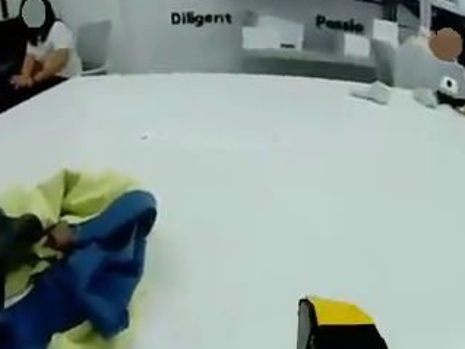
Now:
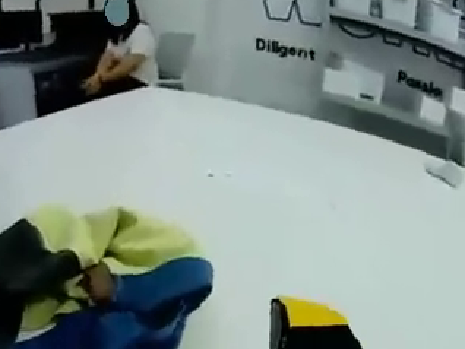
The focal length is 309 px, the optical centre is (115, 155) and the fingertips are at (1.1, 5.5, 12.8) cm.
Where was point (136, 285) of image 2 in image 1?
[92, 225]
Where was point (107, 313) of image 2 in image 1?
[73, 252]
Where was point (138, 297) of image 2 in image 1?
[95, 231]
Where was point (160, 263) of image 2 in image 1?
[108, 204]
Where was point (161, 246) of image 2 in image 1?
[106, 191]
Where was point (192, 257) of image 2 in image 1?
[133, 191]
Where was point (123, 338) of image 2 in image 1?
[92, 266]
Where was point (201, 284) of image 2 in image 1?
[145, 207]
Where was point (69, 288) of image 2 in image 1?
[38, 250]
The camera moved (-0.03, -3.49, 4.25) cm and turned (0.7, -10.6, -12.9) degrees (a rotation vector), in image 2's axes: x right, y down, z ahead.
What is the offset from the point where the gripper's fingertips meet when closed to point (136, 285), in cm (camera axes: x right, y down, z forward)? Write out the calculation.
Same point in image 1: (92, 225)
Lens distortion: too large to triangulate
Estimated depth ≈ 21.0 cm
Right of the camera ≈ 1.5 cm
Down from the camera ≈ 9.4 cm
Offset = (right, down, depth) - fingertips = (1.5, 9.4, 21.0) - (1.1, 5.5, 12.8) = (0.4, 3.9, 8.2) cm
Between the fingers? no
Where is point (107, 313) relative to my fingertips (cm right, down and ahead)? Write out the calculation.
Same point in image 1: (73, 252)
Lens distortion: too large to triangulate
Estimated depth ≈ 19.7 cm
Right of the camera ≈ -0.6 cm
Down from the camera ≈ 11.1 cm
Offset = (right, down, depth) - fingertips = (-0.6, 11.1, 19.7) - (1.1, 5.5, 12.8) = (-1.7, 5.6, 6.9) cm
Between the fingers? no
